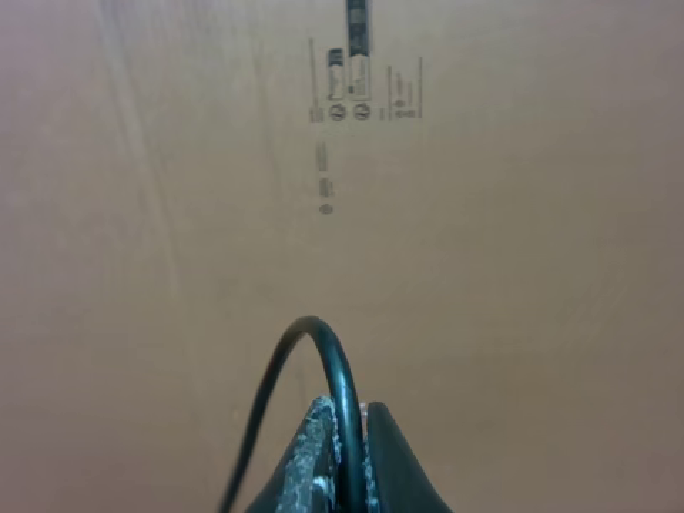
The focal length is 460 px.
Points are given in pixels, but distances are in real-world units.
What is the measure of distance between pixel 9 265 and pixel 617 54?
690 millimetres

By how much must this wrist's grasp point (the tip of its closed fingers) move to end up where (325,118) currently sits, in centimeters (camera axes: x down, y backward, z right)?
(-17.1, -36.4, -1.9)

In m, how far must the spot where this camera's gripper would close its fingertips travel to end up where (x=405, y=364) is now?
0.508

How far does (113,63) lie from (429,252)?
372mm

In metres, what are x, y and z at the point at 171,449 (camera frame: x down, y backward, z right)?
(0.282, -0.684, -0.248)

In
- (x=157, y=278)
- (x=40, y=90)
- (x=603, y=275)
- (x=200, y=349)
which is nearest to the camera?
(x=40, y=90)

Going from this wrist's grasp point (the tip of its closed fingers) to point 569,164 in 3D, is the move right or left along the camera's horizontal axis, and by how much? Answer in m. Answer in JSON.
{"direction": "right", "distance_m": 0.227}

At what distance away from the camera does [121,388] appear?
2.080ft

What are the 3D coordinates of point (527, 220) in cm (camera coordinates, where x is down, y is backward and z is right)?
(-3.9, -48.7, 20.0)

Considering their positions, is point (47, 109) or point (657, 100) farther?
point (47, 109)

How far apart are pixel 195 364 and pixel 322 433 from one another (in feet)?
1.883

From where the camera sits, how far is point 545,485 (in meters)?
0.670

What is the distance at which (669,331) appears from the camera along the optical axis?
1.756ft

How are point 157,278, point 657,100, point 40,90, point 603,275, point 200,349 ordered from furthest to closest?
1. point 200,349
2. point 157,278
3. point 603,275
4. point 40,90
5. point 657,100

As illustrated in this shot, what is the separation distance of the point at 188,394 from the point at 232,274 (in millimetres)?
204

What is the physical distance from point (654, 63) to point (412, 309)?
0.345 metres

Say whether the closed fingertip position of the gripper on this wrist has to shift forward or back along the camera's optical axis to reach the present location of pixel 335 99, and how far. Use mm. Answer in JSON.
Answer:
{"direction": "forward", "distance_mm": 355}

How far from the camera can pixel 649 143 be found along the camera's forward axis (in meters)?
0.440

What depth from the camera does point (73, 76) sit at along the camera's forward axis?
0.456 metres

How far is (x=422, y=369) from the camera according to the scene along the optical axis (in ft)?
1.933

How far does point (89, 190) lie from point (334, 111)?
280 mm

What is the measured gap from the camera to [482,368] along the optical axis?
1.907 feet

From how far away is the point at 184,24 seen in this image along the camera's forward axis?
43.0cm

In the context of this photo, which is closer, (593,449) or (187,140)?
(187,140)

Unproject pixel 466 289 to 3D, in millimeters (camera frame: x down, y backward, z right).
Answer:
(39, -531, 145)

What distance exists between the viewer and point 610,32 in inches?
15.77

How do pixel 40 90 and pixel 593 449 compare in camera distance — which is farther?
pixel 593 449
